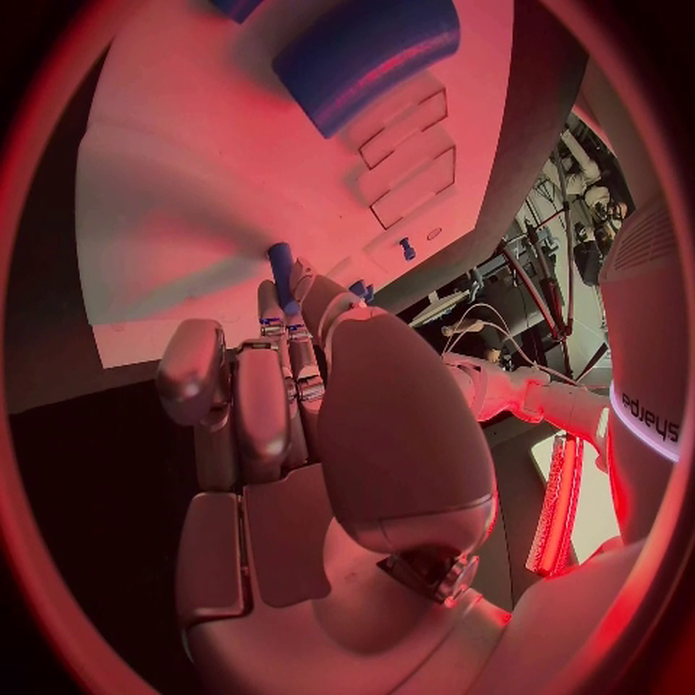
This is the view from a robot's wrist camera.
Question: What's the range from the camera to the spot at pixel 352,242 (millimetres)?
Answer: about 181 millimetres

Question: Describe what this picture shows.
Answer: A robotic hand under reddish light reaches over a pale surface with several blue objects on it, with cluttered equipment in the background.

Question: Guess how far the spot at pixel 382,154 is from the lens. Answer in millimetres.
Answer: about 89 millimetres

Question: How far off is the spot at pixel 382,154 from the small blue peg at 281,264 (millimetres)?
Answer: about 85 millimetres

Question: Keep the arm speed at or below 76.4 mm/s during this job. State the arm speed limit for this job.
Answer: 76.4 mm/s

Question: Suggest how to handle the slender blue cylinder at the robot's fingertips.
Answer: Pinch it gently between thumb and fingers.

